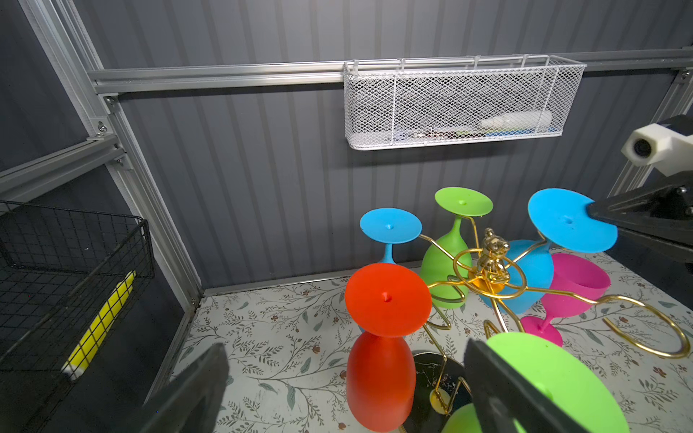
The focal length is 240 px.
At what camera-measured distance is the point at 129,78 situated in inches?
15.87

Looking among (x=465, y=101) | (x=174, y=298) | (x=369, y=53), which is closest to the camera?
(x=465, y=101)

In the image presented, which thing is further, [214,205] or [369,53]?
[214,205]

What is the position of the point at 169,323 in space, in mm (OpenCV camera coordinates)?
(-420, 235, 574)

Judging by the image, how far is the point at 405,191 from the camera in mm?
608

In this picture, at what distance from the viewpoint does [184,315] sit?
617 mm

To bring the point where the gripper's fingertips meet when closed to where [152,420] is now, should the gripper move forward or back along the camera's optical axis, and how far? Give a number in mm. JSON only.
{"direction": "back", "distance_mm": 34}

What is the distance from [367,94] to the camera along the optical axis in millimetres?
370

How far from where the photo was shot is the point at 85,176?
1.301ft

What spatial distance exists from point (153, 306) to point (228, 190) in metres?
0.284

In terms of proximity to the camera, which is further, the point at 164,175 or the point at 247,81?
the point at 164,175

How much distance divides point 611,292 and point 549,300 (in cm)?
29.8

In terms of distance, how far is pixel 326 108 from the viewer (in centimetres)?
48.8

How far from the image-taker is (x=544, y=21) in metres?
0.461

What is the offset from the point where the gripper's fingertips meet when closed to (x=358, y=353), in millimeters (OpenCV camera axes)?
(13, 82, 159)

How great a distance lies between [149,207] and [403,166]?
1.839 feet

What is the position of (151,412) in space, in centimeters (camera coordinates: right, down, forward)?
(-5.0, 4.7, 6.2)

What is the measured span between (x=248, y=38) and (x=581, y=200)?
1.716 ft

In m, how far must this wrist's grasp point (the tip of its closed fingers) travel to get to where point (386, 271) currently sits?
0.150

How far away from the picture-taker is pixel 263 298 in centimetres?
61.1

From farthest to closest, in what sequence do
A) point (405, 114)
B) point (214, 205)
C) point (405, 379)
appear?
point (214, 205)
point (405, 114)
point (405, 379)

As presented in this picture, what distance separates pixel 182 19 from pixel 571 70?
2.081ft

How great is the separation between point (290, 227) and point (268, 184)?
11.9cm

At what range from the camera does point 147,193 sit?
502 mm

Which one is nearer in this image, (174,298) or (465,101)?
(465,101)

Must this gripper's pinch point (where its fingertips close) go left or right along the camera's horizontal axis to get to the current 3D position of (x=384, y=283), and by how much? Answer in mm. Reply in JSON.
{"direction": "right", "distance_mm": 37}

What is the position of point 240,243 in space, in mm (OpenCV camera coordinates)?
(-270, 64, 617)
